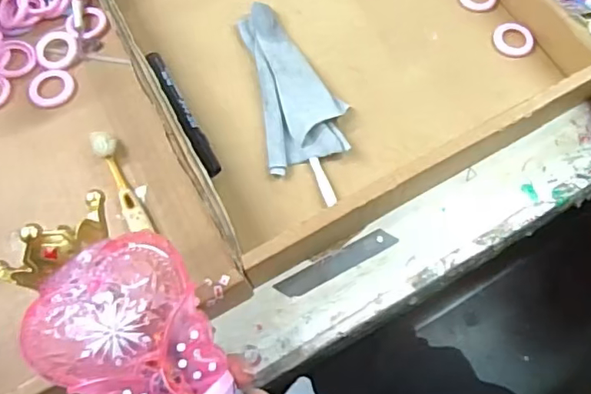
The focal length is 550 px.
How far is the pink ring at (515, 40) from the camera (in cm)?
51.9
